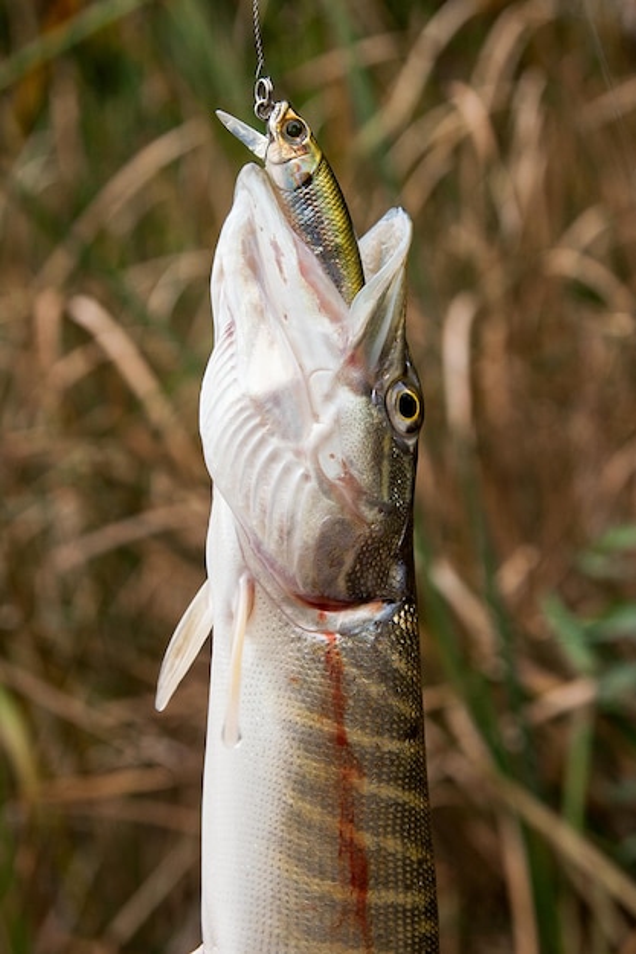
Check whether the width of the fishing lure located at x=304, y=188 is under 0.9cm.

no

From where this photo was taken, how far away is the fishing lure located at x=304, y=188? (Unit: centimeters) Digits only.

64.6

